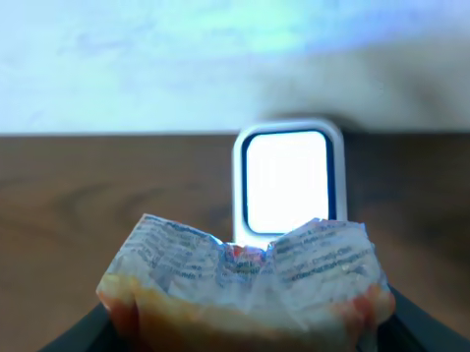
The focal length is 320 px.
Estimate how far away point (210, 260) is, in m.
0.076
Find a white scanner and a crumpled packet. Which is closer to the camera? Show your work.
White scanner: at (288, 183), depth ≈ 24.7 cm
Crumpled packet: at (244, 270), depth ≈ 7.5 cm
Compare the depths: 7.5 < 24.7
Closer to the camera: crumpled packet
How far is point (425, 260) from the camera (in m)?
0.274
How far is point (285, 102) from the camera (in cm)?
30.4
